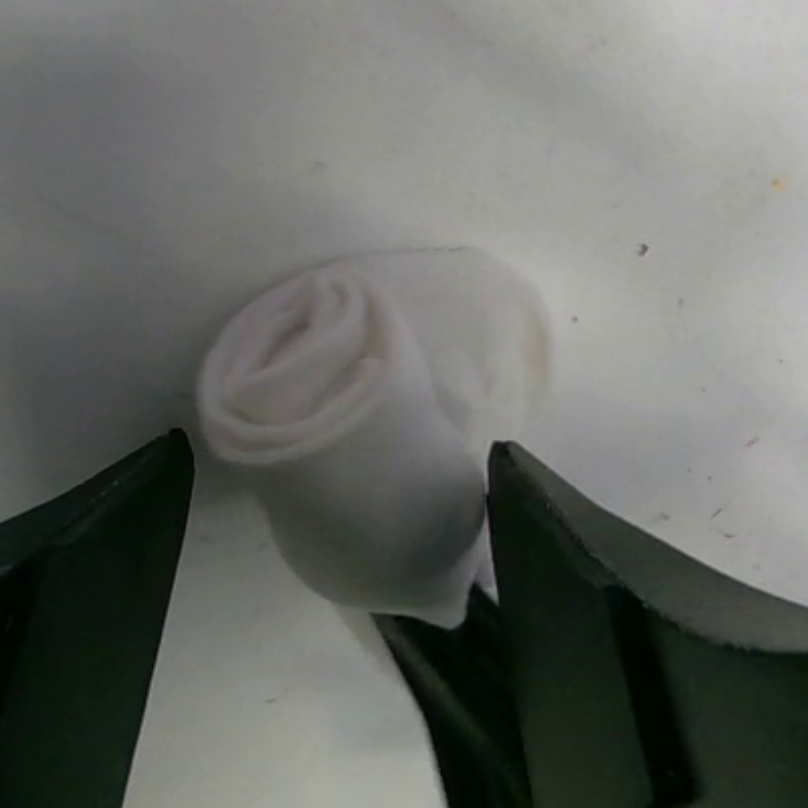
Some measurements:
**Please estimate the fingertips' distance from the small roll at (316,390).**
1.6 cm

